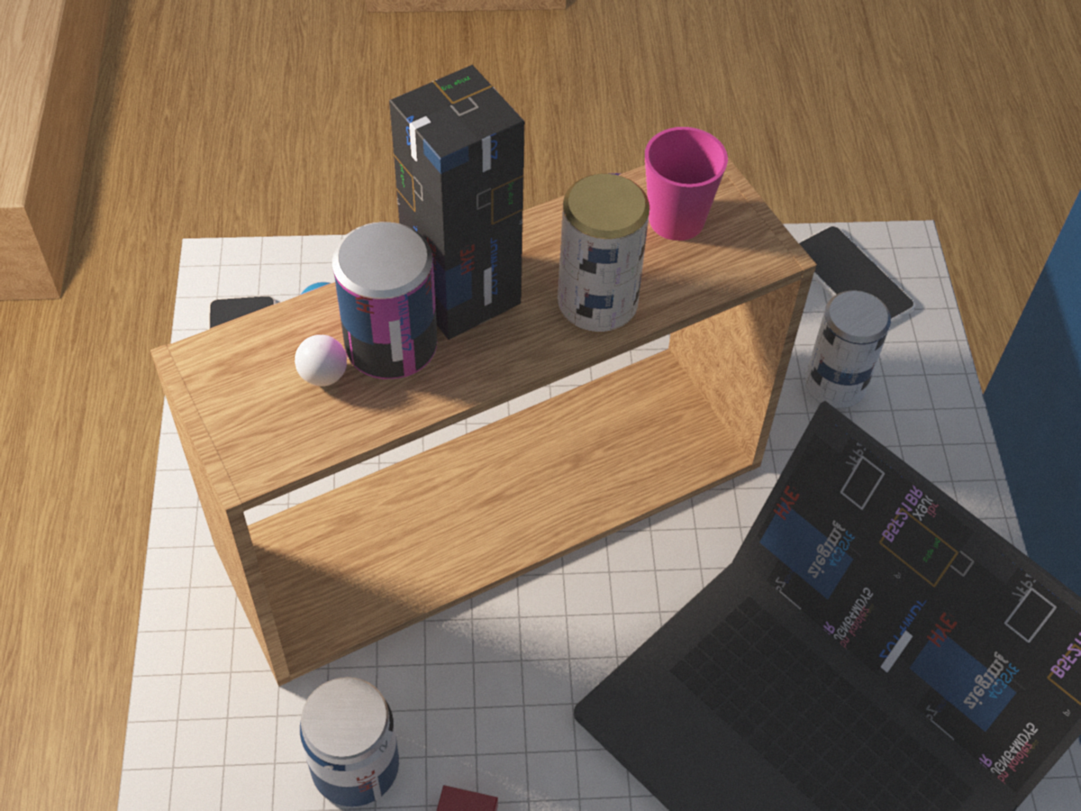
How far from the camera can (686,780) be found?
1.28 meters

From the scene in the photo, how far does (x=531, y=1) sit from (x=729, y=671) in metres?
1.94

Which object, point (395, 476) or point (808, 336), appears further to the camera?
point (808, 336)

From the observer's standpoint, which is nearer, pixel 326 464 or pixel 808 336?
pixel 326 464

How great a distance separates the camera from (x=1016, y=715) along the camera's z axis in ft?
4.08

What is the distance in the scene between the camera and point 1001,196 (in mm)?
2694

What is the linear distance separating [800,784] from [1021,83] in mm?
2005

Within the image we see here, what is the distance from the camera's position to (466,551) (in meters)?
1.40

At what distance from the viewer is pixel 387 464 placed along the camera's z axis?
147.2 centimetres

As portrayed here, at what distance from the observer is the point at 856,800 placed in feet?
4.16

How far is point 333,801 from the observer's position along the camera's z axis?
1260 millimetres

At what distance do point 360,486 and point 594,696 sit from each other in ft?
1.04

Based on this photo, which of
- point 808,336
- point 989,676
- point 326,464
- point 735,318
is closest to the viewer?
point 326,464

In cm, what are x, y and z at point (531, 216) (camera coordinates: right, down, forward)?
(-0.8, -16.2, 124.5)

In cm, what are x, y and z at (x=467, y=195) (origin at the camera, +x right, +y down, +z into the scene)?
(-5.2, -15.2, 104.4)

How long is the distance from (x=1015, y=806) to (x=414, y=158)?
0.77 meters

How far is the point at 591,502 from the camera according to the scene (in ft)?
4.71

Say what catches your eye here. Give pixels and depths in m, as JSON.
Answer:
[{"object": "box", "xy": [463, 193], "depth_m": 1.040}, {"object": "can", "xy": [386, 299], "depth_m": 1.056}]
